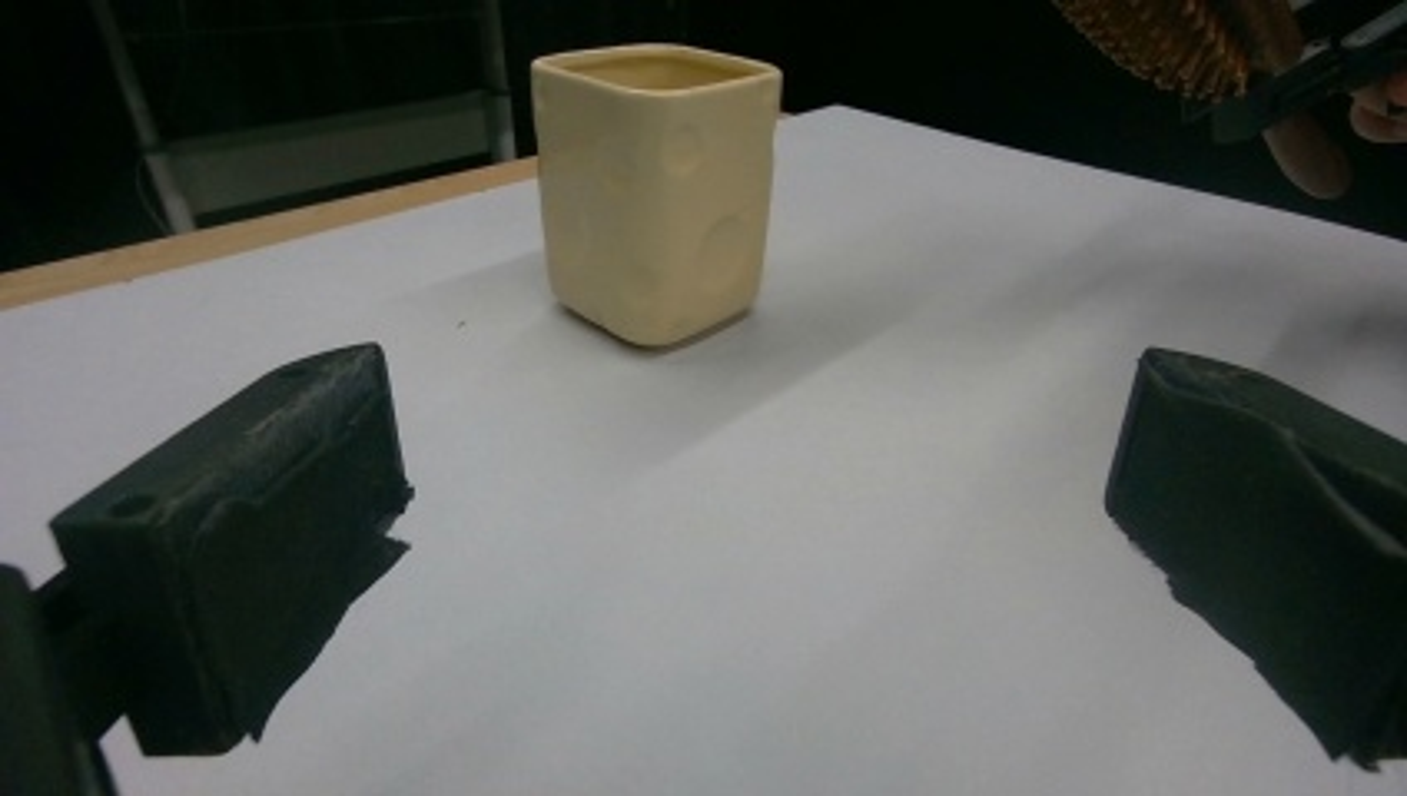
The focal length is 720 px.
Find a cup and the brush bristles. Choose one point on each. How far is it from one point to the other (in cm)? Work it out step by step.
Cup: at (658, 190), depth ≈ 27.0 cm
Brush bristles: at (1163, 41), depth ≈ 25.1 cm
Gap across the image ≈ 18.5 cm
Depth gap = 27.0 − 25.1 = 1.9 cm
Straight-line distance = √(gap across the image² + depth gap²) = √(18.5² + 1.9²) = 18.6 cm
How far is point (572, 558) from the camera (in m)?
0.220
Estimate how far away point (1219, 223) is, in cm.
47.8
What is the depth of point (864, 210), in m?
0.477
